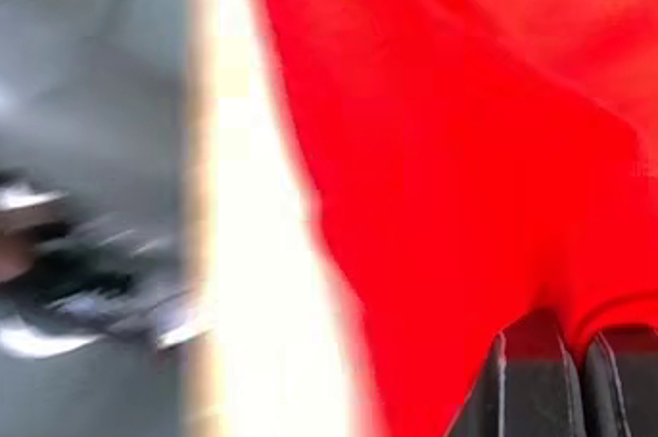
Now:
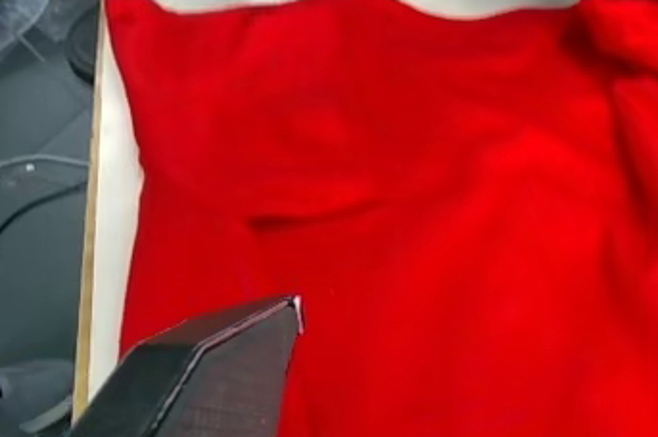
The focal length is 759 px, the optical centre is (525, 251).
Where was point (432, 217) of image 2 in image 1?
out of view
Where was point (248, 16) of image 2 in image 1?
out of view
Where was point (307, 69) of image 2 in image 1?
out of view
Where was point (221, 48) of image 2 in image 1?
out of view
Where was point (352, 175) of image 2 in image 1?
out of view
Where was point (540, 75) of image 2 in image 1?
out of view
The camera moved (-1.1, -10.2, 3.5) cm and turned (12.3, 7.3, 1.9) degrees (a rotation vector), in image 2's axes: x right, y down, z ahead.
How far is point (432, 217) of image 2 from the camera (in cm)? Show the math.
Match in image 1: out of view, so can't triangulate
Depth by eye ≈ 25.4 cm
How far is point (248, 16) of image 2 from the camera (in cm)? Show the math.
Match in image 1: out of view, so can't triangulate
Depth by eye ≈ 32.1 cm
